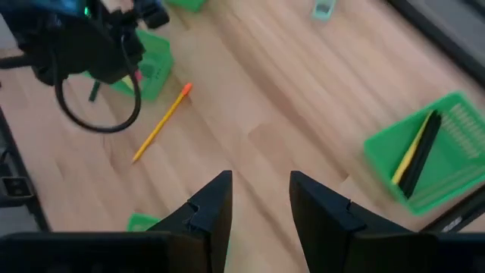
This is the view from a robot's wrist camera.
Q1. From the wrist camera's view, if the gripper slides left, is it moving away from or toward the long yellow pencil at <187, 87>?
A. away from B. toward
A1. B

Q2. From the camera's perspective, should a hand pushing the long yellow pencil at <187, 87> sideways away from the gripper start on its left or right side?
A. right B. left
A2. A

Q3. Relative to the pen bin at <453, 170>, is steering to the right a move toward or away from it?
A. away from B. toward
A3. B

